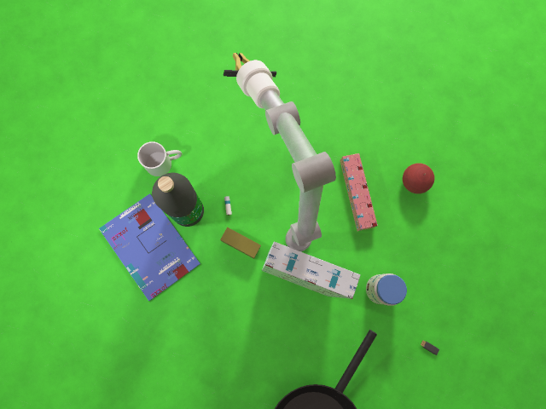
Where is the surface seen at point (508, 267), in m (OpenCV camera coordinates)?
(0.649, 0.172, 1.182)

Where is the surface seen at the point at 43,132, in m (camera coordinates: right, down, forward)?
(-0.634, -0.199, 1.189)

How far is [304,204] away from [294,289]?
40.7 centimetres

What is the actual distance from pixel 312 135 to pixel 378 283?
45.0 centimetres

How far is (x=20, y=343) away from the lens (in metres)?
1.082

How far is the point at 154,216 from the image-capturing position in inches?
45.31

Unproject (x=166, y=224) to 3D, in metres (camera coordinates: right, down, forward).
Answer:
(-0.284, 0.054, 1.149)

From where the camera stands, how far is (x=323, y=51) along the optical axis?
4.195 feet

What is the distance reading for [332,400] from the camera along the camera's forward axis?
3.576 feet

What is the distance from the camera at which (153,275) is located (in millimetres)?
1121

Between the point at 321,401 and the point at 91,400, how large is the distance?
0.572m

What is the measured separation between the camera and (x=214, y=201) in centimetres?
117.6

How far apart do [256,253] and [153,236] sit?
28.0cm

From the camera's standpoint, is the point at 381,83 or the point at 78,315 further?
the point at 381,83

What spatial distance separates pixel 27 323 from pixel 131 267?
29.1 centimetres

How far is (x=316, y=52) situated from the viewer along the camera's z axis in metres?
1.277

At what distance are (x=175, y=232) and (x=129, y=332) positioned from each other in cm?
28.0

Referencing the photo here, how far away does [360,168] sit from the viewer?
1175 mm

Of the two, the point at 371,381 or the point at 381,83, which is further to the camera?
the point at 381,83

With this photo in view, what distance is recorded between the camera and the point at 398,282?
1052mm
